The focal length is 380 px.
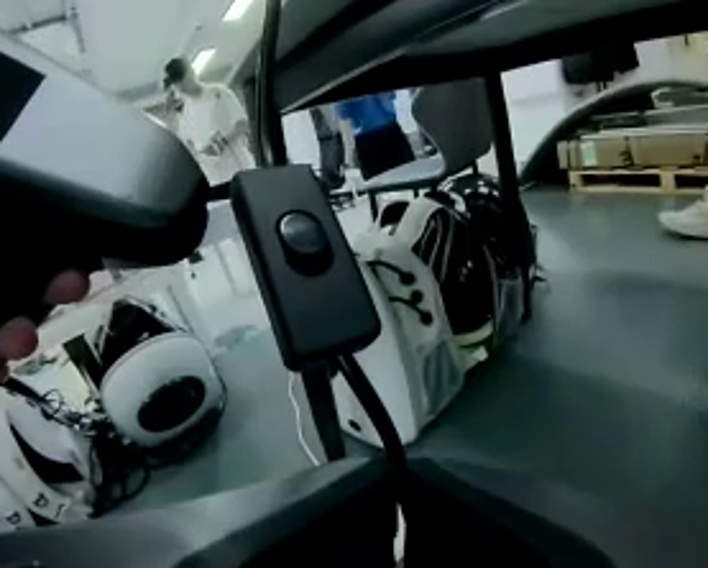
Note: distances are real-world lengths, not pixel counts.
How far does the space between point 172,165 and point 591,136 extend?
231.3 cm

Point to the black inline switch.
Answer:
(302, 254)

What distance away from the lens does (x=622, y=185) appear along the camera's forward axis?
1.757 meters

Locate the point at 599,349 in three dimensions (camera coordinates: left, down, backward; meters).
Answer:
(-0.596, 0.165, -0.828)

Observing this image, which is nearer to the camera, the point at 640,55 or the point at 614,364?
the point at 614,364

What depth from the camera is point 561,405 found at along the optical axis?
2.381 ft

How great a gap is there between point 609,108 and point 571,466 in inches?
80.58

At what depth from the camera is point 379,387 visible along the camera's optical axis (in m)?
0.731

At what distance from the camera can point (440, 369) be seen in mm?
769

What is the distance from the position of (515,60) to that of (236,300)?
5.994 feet

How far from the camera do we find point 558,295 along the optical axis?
1102 millimetres

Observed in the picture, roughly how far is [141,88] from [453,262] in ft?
19.329

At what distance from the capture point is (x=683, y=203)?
137.8 cm

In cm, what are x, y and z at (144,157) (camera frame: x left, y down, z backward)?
(5.1, -3.0, -8.5)

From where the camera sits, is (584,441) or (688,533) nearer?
(688,533)

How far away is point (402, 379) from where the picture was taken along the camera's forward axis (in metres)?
0.727

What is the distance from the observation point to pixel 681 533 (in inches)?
15.76

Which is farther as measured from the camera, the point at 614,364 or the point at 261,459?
the point at 261,459
